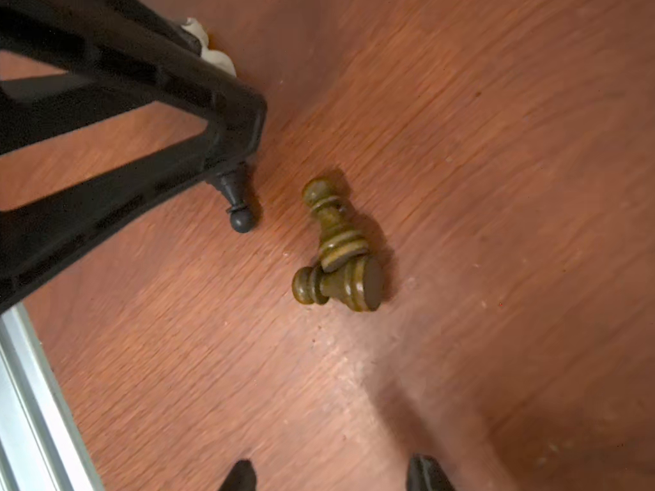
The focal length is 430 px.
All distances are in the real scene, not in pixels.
The distance of the spot at pixel (x=59, y=22) from the spot at pixel (x=590, y=239) is about 123 mm.
The spot at pixel (x=59, y=22) appears at a camera distance of 70 mm.
The spot at pixel (x=376, y=405) has a depth from the camera of 130 mm.
The spot at pixel (x=65, y=313) appears at a camera distance of 183 mm.
A string stretched from the spot at pixel (x=376, y=405) to the spot at pixel (x=436, y=366) would measure 22 mm.
Measured point to point, the spot at pixel (x=65, y=313) and the spot at pixel (x=69, y=258) are 106 mm apart.
Between the spot at pixel (x=436, y=366) and the spot at pixel (x=69, y=258), the nearer to the camera turns out to be the spot at pixel (x=69, y=258).
The spot at pixel (x=476, y=208) sits 121 mm from the camera.
